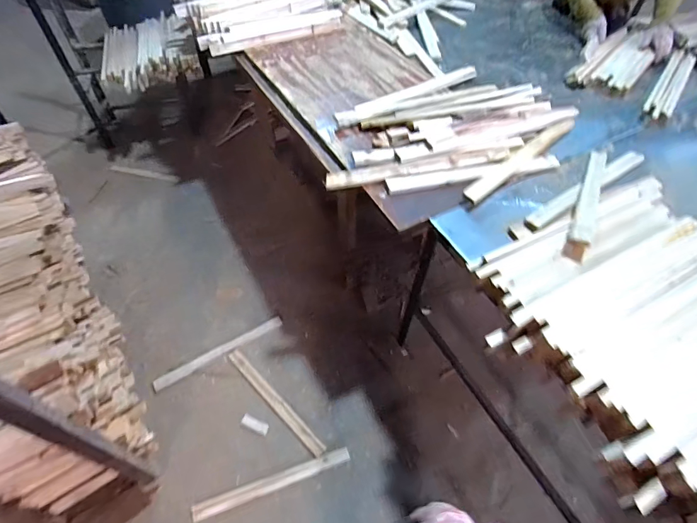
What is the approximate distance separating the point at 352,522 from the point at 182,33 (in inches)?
89.59

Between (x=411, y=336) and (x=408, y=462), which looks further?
(x=411, y=336)

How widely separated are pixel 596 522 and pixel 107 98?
2.936 m

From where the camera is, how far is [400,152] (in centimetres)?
106.2

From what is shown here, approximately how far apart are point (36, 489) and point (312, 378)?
0.769m

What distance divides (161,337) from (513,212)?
131.7cm

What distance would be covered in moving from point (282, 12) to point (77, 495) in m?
1.721

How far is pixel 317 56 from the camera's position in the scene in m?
1.473

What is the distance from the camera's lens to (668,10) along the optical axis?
155.1cm

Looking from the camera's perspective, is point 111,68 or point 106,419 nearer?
point 106,419

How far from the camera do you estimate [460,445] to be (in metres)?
1.306

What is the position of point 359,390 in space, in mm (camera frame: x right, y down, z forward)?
(38, 440, 1345)

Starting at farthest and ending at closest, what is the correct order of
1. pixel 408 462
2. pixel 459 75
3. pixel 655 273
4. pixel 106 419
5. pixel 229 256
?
pixel 229 256, pixel 459 75, pixel 408 462, pixel 106 419, pixel 655 273

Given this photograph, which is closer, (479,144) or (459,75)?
(479,144)

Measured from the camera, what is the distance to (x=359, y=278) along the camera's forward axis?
1.656 metres

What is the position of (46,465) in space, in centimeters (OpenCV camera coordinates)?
(-68.0, 46.0, 88.7)

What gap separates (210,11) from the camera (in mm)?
1483

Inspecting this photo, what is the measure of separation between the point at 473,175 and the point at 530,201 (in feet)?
0.529

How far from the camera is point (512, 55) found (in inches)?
58.02

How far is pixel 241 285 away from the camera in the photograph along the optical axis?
5.336 ft

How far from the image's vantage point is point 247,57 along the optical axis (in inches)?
57.15

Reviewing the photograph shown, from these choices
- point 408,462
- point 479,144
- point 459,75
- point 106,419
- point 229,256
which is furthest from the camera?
point 229,256

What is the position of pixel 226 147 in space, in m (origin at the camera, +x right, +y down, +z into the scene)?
(-0.659, -0.615, 2.131)
